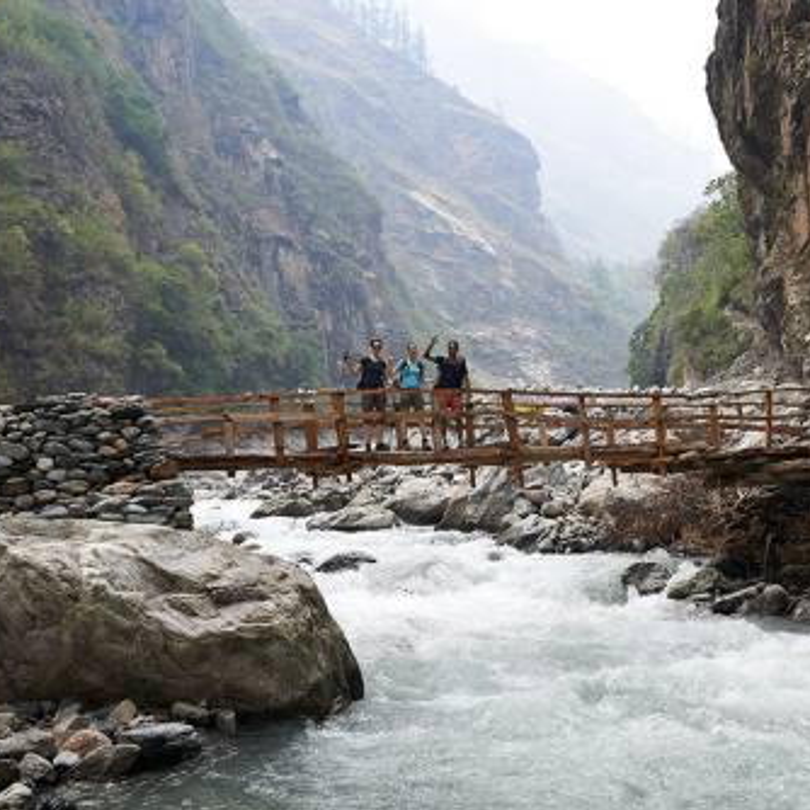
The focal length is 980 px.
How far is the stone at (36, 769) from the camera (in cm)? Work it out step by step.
Edges: (18, 768), (54, 768)
Real size ≈ 28.1 cm
Apparent size = 54 - 18 = 36 px
Depth = focal length · real size / apparent size = 980 · 28.1 / 36 = 764.9 cm
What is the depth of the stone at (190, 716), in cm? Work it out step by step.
Edges: (170, 707), (211, 720)
Real size ≈ 39.3 cm
Apparent size = √((211 - 170)² + (720 - 707)²) = 43 px
Depth = focal length · real size / apparent size = 980 · 39.3 / 43 = 895.7 cm
